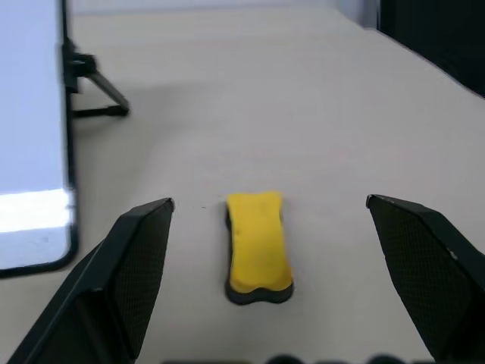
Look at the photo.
The estimated depth of the eraser from the camera is 0.182 metres.
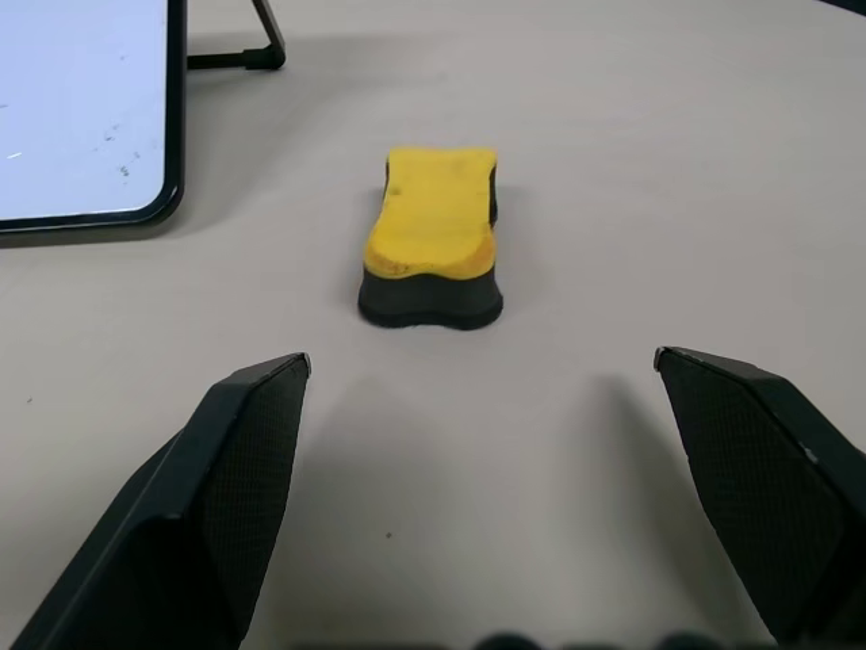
The estimated depth of the eraser from the camera is 0.130 metres.
